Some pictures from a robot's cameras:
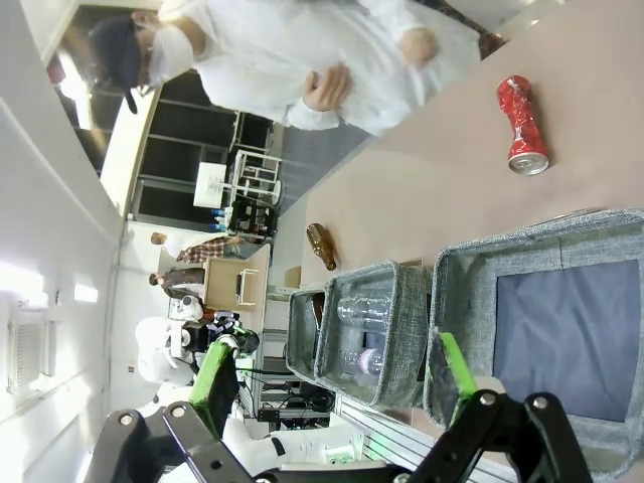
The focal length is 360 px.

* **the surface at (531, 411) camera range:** 0.09 meters
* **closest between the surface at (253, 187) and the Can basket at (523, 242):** the Can basket at (523, 242)
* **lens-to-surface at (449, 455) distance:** 0.08 meters
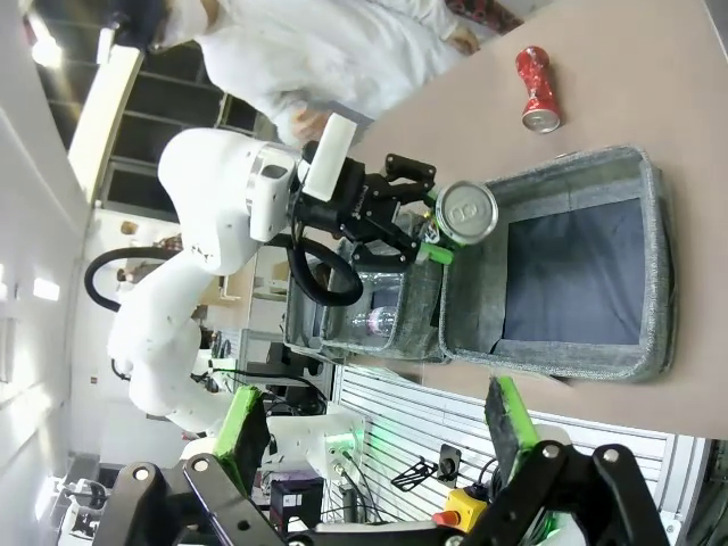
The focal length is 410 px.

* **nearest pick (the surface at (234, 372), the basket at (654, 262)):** the basket at (654, 262)
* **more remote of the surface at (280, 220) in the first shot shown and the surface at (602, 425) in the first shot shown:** the surface at (280, 220) in the first shot shown
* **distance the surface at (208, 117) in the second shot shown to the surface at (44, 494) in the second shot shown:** 5.02 meters
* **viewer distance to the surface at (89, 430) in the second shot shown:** 4.46 meters
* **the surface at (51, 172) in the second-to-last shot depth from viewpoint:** 2.41 meters
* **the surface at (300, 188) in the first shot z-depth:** 4.14 meters
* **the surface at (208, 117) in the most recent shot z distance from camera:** 5.03 meters
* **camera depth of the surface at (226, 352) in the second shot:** 2.55 meters
